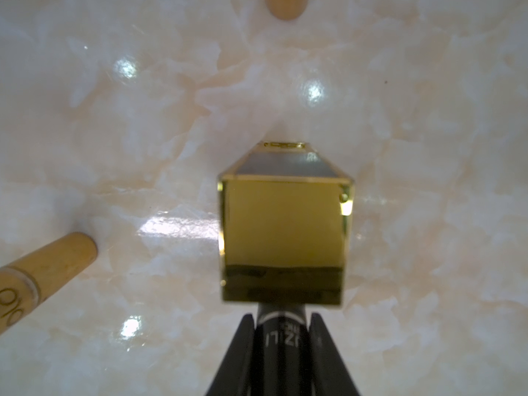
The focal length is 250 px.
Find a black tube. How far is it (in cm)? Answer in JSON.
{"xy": [280, 369], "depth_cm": 6.6}
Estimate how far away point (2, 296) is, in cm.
8.1
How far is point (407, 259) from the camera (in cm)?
12.6
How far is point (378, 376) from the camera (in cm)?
14.3
